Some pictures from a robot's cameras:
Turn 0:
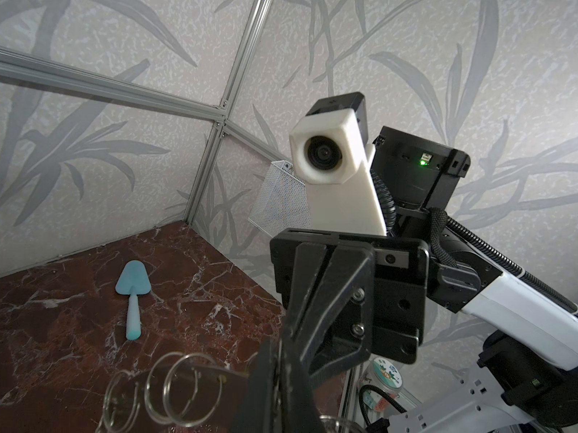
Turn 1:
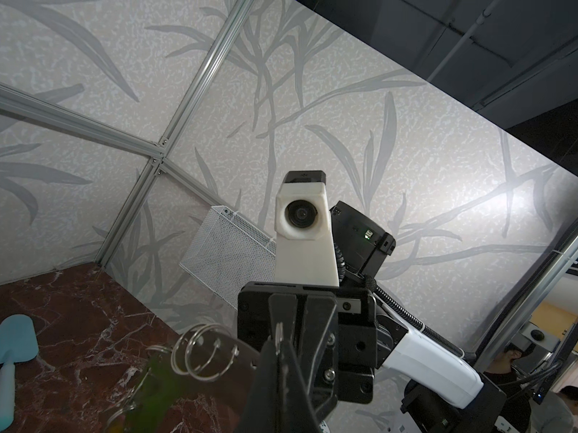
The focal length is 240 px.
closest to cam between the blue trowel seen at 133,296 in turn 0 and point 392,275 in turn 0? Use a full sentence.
Depth-wise, of the blue trowel seen at 133,296 in turn 0 and point 392,275 in turn 0, the nearer is point 392,275 in turn 0.
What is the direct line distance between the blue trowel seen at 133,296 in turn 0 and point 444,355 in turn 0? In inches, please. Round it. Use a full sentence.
The distance from the blue trowel seen at 133,296 in turn 0 to point 444,355 in turn 0 is 32 inches.
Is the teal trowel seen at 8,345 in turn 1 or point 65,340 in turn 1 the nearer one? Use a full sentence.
Comparing the teal trowel seen at 8,345 in turn 1 with point 65,340 in turn 1, the nearer to the camera is the teal trowel seen at 8,345 in turn 1.
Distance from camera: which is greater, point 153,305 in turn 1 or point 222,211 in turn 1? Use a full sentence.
Seen from the camera, of point 153,305 in turn 1 and point 222,211 in turn 1 the further one is point 153,305 in turn 1.
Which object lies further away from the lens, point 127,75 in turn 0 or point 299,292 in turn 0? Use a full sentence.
Comparing point 127,75 in turn 0 with point 299,292 in turn 0, the object at greater depth is point 127,75 in turn 0.
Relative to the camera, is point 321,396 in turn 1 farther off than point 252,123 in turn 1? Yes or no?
no
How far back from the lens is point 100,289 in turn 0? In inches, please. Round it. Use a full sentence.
The distance from the camera to point 100,289 in turn 0 is 21 inches.
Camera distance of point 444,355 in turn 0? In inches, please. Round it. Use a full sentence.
The distance from the camera to point 444,355 in turn 0 is 27 inches.
